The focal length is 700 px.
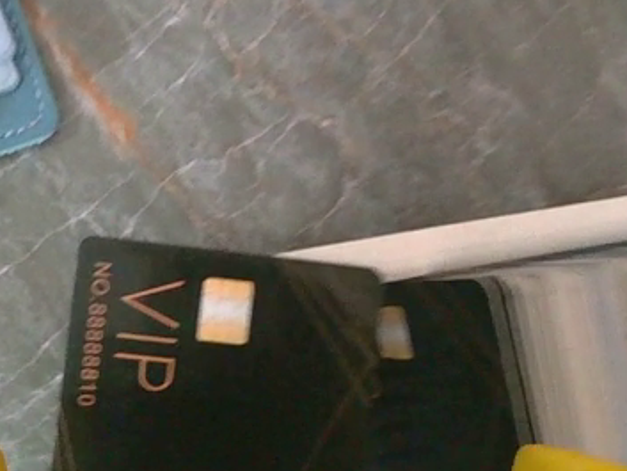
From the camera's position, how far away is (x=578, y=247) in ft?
0.459

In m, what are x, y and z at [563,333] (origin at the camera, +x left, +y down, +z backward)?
(-0.042, 0.017, -0.122)

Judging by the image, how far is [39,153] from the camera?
0.500 ft

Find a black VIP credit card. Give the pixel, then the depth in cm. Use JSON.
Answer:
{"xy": [199, 386], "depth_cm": 11.9}

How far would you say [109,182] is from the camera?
15.6cm

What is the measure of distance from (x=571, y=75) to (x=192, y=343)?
126 mm

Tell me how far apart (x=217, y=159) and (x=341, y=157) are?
3.0 centimetres

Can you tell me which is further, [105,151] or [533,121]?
[533,121]

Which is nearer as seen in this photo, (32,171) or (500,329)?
(500,329)

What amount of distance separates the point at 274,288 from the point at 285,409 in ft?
0.070

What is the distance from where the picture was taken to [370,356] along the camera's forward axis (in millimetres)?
128

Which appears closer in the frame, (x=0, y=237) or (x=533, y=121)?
(x=0, y=237)

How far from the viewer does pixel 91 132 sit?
155 mm

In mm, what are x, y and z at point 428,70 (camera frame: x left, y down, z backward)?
(-29, -42, -176)

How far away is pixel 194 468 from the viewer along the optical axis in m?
0.119

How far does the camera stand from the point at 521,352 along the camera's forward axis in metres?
0.121

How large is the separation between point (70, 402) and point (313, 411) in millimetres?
42

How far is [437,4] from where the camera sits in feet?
0.580

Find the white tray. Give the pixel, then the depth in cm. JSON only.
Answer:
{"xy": [572, 228], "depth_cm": 13.8}
